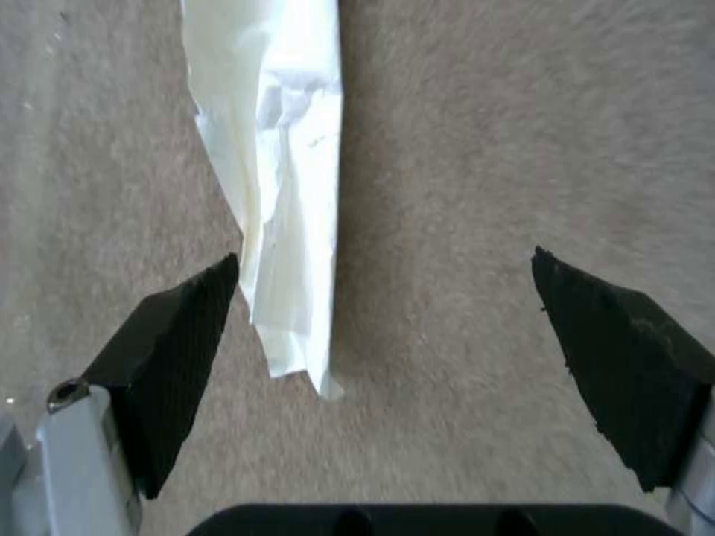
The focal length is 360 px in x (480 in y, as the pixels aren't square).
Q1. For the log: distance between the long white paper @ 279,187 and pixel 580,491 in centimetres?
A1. 21.7 centimetres

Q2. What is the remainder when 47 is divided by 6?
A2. The remainder is 5.

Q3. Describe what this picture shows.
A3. An open gripper with black pads is above a carpet-like brownish-grey surface, with a long, crumpled strip of white paper near its left jaw.

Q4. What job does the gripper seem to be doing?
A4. Probably picking up crumpled paper

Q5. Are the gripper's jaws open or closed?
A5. The gripper's jaws are open.

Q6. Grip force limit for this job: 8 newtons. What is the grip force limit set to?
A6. 8 newtons

